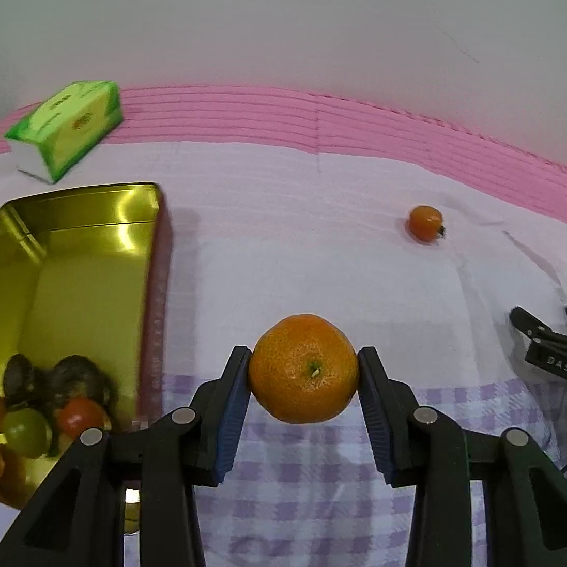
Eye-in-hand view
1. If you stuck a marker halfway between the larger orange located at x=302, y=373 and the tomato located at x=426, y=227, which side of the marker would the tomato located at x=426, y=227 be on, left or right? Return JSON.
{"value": "right"}
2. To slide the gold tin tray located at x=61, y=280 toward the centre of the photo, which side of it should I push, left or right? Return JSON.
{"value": "left"}
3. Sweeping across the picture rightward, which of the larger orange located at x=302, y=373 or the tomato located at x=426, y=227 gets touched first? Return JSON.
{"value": "the larger orange"}
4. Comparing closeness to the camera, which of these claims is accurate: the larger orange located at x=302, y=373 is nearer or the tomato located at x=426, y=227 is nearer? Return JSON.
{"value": "the larger orange is nearer"}
